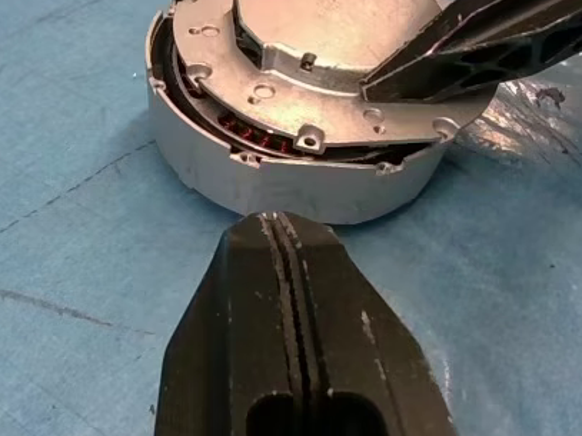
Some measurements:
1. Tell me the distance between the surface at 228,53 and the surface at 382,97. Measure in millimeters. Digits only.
41
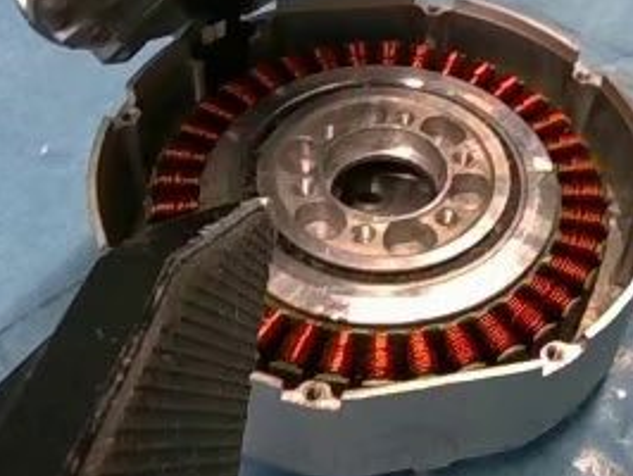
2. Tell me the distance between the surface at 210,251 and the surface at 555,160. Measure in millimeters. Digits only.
77
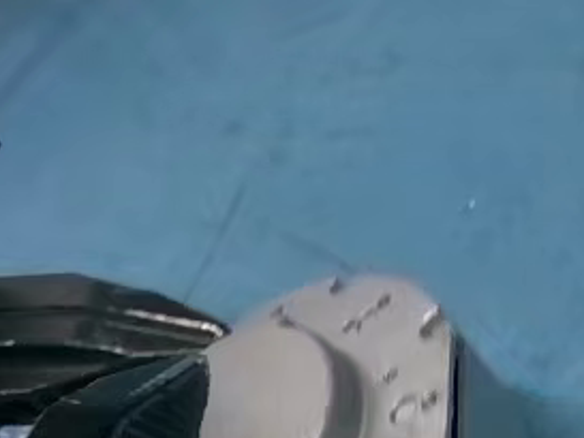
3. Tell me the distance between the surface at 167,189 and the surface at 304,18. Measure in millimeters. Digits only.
110
